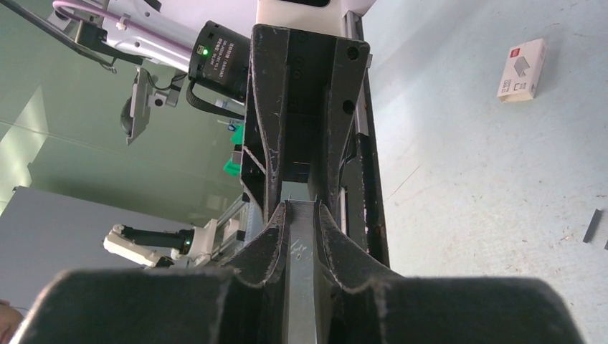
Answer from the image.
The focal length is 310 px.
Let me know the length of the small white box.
5.8 cm

